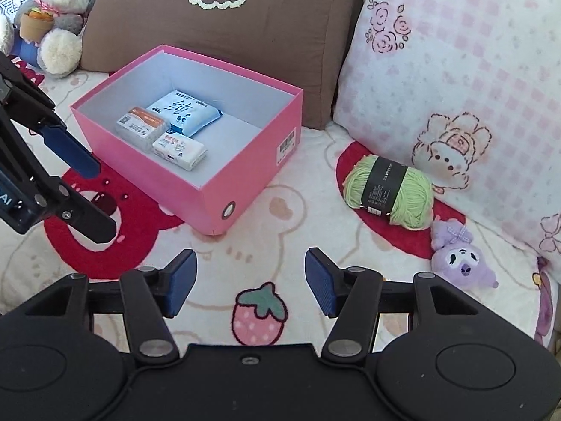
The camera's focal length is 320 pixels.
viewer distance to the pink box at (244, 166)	36.3 cm
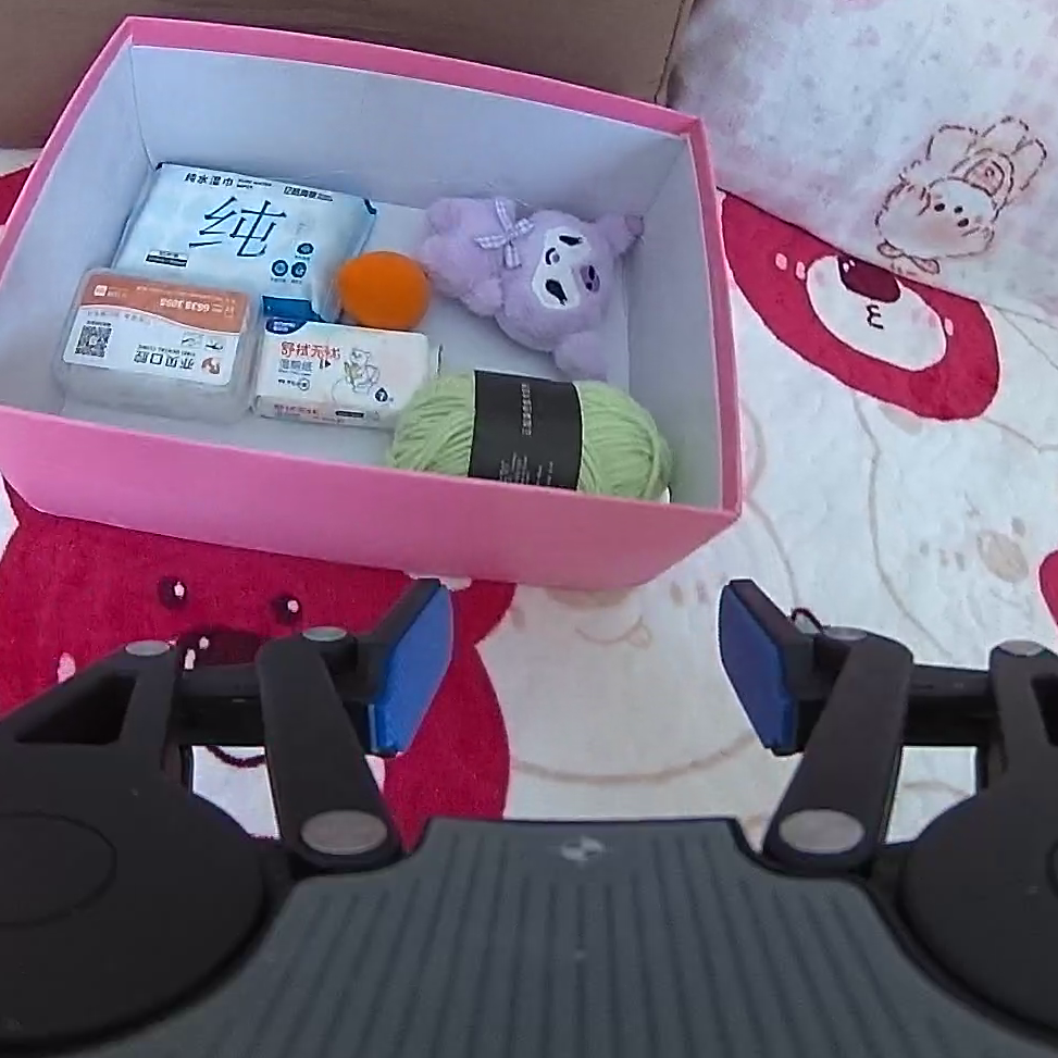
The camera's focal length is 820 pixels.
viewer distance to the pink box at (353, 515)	28.2 cm
